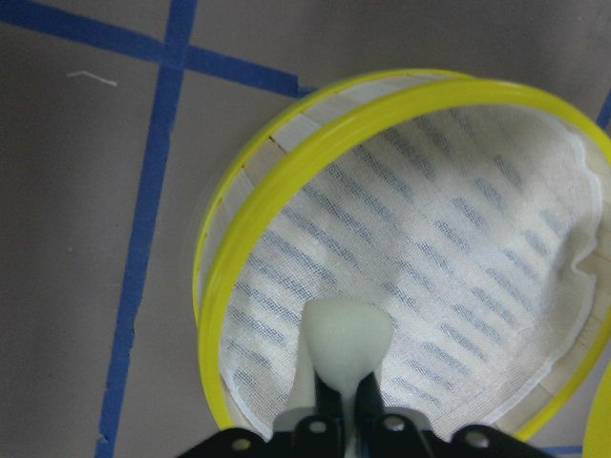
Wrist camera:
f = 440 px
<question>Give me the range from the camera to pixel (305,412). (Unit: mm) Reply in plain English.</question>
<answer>Pixel (305,412) sits 124 millimetres from the camera.</answer>
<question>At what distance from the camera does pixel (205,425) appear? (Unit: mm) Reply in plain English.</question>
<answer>In this image, the depth of pixel (205,425) is roughly 263 millimetres.</answer>
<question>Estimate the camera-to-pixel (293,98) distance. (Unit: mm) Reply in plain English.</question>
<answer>The estimated depth of pixel (293,98) from the camera is 205 millimetres.</answer>
